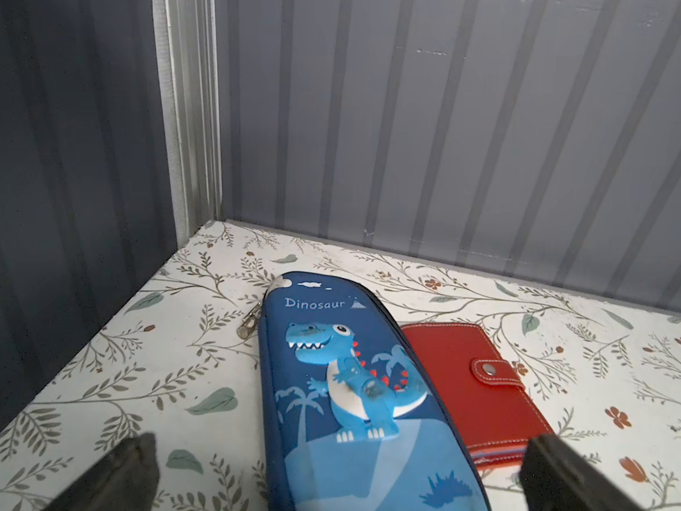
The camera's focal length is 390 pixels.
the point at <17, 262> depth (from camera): 27.5 cm
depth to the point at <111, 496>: 8.1 cm
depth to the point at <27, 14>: 24.7 cm
